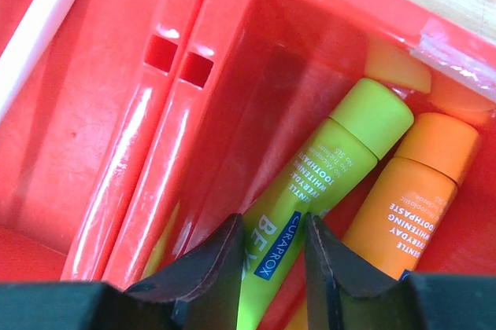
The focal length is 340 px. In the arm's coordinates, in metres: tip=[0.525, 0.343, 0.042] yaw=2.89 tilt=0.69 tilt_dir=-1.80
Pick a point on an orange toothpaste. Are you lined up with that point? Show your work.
Orange toothpaste: at (413, 192)
Spot straight below the gripper: (258, 222)
Gap right in the image ~ 0.061 m
Gap up in the image ~ 0.017 m
Image right, in the arm's axes = (cos(yaw), sin(yaw)) = (cos(2.89), sin(2.89)) = (-0.969, 0.249)
Image up, in the arm's axes = (-sin(yaw), cos(yaw)) = (-0.249, -0.969)
Move = gap right * image right + gap up * image up = 0.061 * (-0.969, 0.249) + 0.017 * (-0.249, -0.969) = (-0.063, -0.001) m
Target = tip + move = (0.525, 0.343) + (-0.063, -0.001) = (0.462, 0.342) m
Distance to move = sqrt((-0.063)**2 + (-0.001)**2) = 0.063 m
Lined up (within 0.02 m)? 0.063 >= 0.02, so no
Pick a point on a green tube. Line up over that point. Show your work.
Green tube: at (364, 126)
Spot straight below the gripper: (258, 222)
Gap right in the image ~ 0.042 m
Gap up in the image ~ 0.042 m
Image right, in the arm's axes = (cos(yaw), sin(yaw)) = (cos(2.89), sin(2.89)) = (-0.969, 0.249)
Image up, in the arm's axes = (-sin(yaw), cos(yaw)) = (-0.249, -0.969)
Move = gap right * image right + gap up * image up = 0.042 * (-0.969, 0.249) + 0.042 * (-0.249, -0.969) = (-0.051, -0.030) m
Target = tip + move = (0.525, 0.343) + (-0.051, -0.030) = (0.474, 0.313) m
Distance to move = sqrt((-0.051)**2 + (-0.030)**2) = 0.059 m
Lined up before moving (within 0.02 m)? 0.059 >= 0.02, so no
